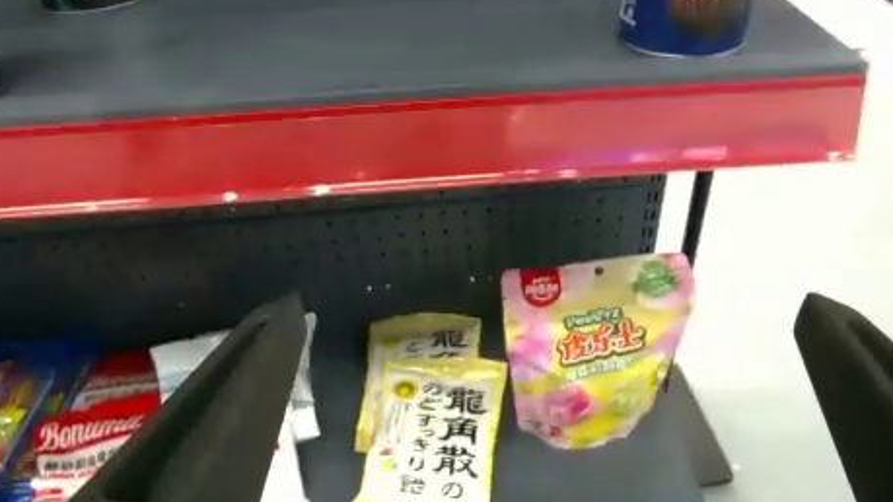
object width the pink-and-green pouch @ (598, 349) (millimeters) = 158
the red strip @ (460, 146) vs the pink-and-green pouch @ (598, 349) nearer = red strip
